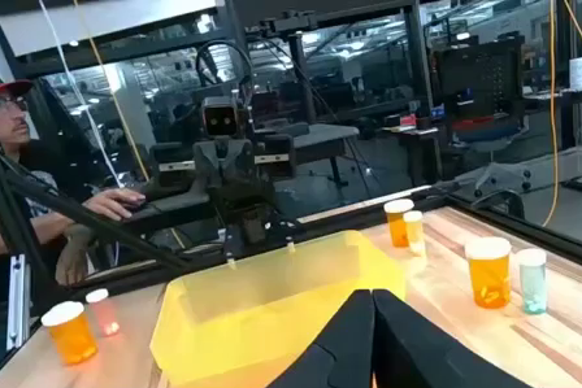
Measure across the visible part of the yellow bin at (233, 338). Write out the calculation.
Physical size ≈ 24.9 cm
Edges: (151, 345), (403, 273)
Size in the image = √((403 − 151)² + (345 − 273)²) = 262 px
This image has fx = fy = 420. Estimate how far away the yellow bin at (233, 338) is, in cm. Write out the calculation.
Distance from the camera = focal length × physical size / size in the image = 420 × 24.9 / 262 = 39.9 cm
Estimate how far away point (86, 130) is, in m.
3.187
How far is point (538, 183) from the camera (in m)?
3.399
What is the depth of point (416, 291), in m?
0.507
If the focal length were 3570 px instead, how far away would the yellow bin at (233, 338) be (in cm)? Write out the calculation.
Distance from the camera = focal length × physical size / size in the image = 3570 × 24.9 / 262 = 339.3 cm
